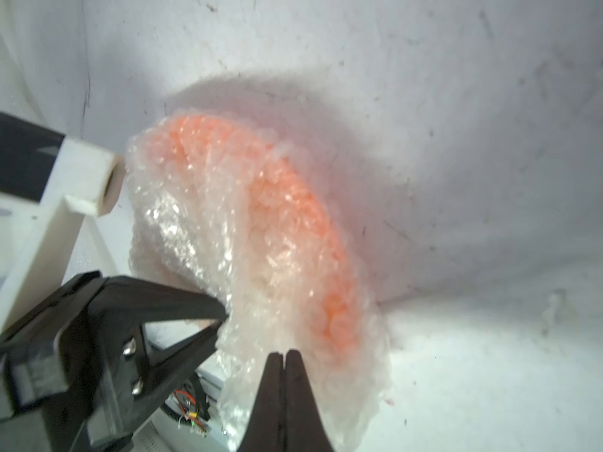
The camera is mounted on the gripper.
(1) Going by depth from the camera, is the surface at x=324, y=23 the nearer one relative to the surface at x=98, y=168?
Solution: Yes.
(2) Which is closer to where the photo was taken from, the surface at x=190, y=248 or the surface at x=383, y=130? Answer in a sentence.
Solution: It looks like the surface at x=383, y=130 is nearer.
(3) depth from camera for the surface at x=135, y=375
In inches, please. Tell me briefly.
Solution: Approximately 4.9 inches.
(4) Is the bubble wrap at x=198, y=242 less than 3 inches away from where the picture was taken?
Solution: No.
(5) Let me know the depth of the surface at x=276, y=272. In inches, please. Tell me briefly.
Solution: Close to 4.3 inches.
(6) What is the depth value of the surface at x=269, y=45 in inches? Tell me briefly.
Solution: Around 3.7 inches.
